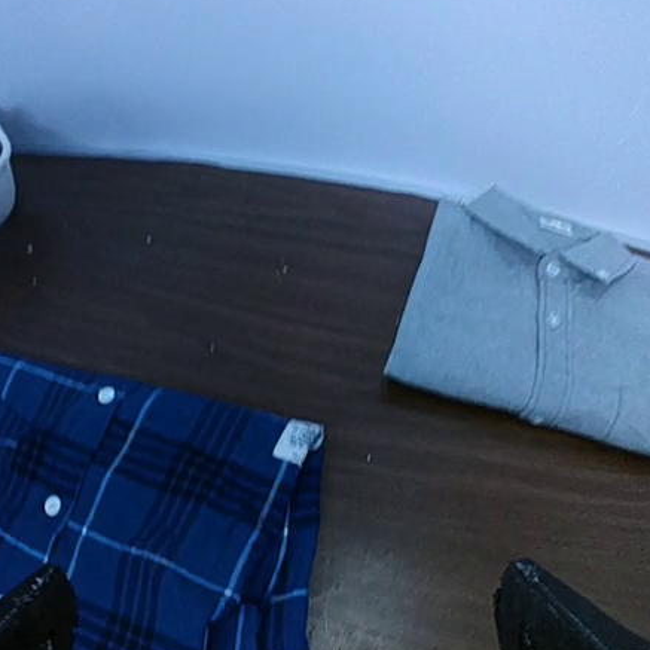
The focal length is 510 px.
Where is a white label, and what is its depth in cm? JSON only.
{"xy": [304, 438], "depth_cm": 31.7}
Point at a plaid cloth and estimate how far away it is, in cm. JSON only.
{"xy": [180, 531], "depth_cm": 27.7}
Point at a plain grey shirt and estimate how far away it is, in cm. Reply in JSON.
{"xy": [534, 319], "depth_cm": 34.8}
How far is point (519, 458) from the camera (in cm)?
31.8
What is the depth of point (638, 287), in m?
0.364
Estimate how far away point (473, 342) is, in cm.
34.2
